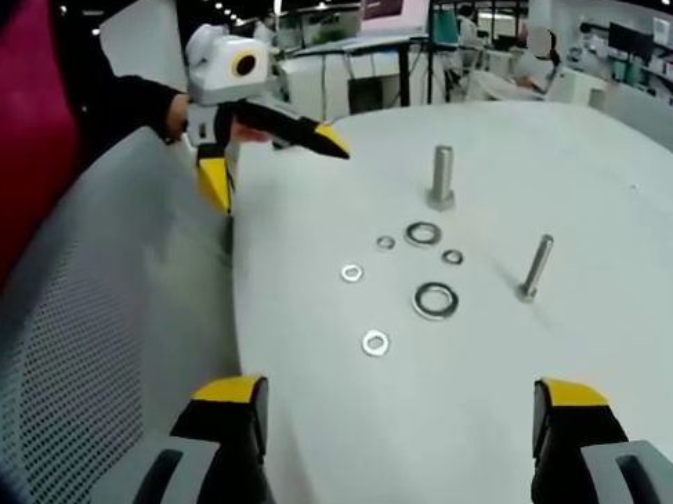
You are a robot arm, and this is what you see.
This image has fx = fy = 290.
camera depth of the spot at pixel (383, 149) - 44cm
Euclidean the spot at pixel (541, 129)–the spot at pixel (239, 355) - 68cm
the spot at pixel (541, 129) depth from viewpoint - 48cm
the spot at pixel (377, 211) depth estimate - 31cm
